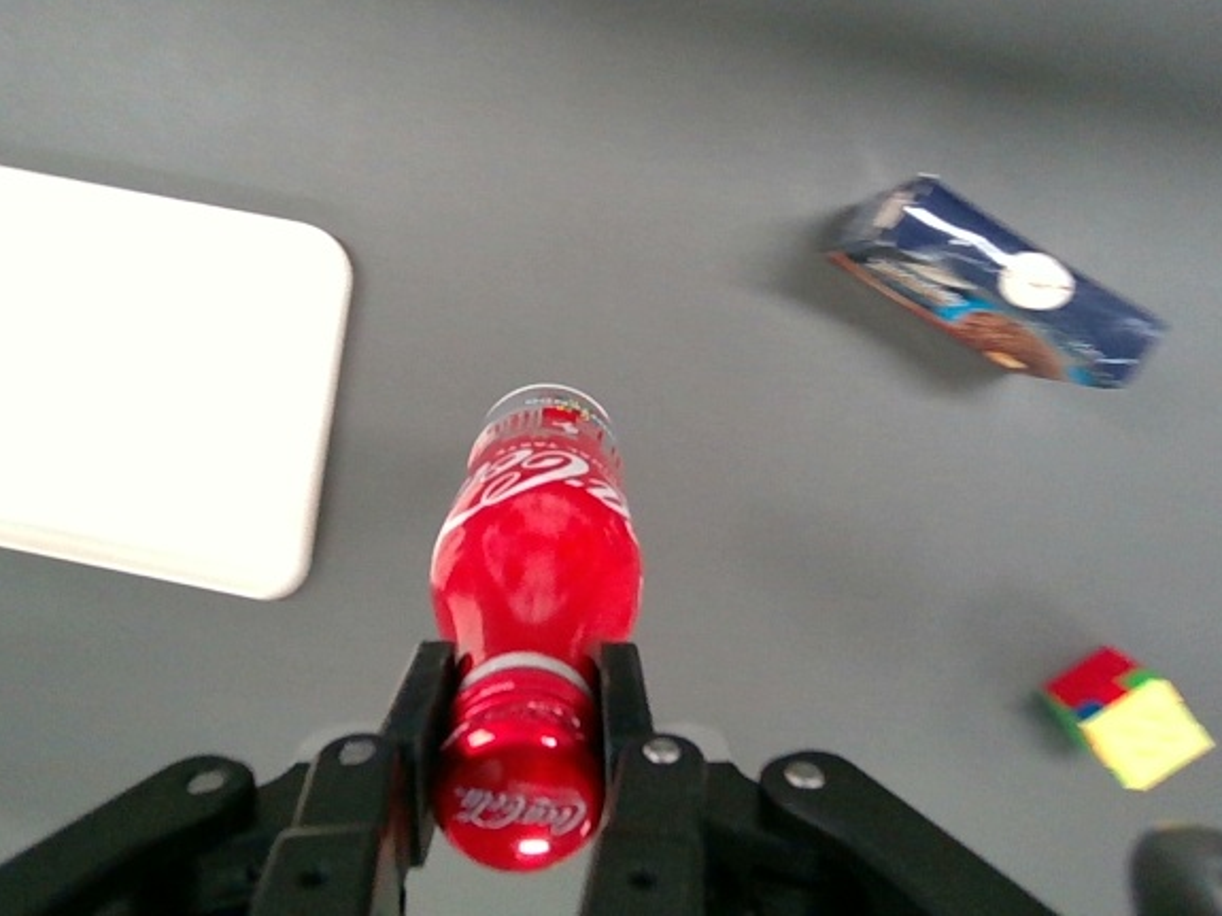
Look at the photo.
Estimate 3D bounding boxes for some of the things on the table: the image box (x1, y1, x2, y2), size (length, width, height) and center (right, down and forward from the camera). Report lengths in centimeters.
1. blue snack box: [827, 176, 1167, 387], [15.8, 4.8, 13.1], [21.3, -10.3, 49.8] cm
2. colorful puzzle cube: [1041, 646, 1213, 791], [7.0, 6.7, 5.5], [34.5, 17.5, 58.7] cm

